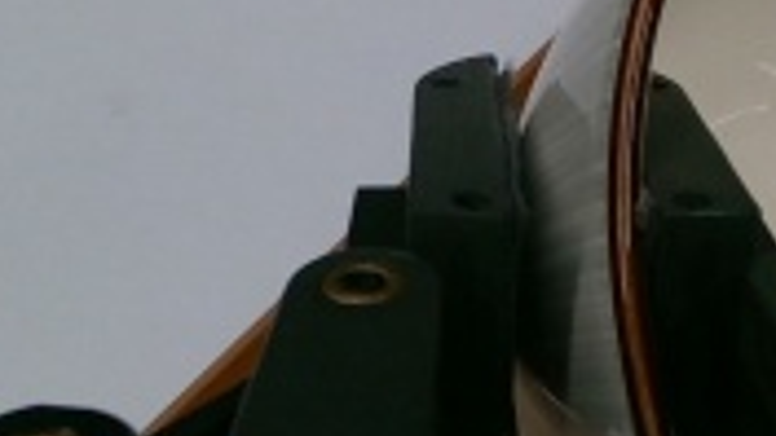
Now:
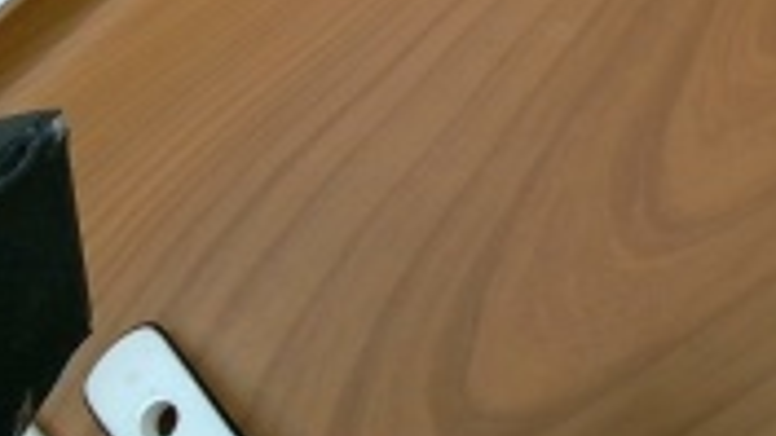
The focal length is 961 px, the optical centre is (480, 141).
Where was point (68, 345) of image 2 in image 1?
on the gripper
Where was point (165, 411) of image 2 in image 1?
out of view
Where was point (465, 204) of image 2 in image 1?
out of view
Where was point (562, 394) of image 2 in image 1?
out of view
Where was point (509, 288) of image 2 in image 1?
out of view
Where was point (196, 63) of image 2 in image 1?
out of view
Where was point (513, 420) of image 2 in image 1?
out of view
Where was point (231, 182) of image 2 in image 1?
out of view
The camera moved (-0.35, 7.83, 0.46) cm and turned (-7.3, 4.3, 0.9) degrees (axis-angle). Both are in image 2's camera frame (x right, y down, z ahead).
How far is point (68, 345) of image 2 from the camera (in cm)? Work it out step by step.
In image 1: it moves with the camera, so can't triangulate
Depth by eye ≈ 9.0 cm
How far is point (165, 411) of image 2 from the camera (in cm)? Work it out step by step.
In image 1: out of view, so can't triangulate
Depth by eye ≈ 15.7 cm
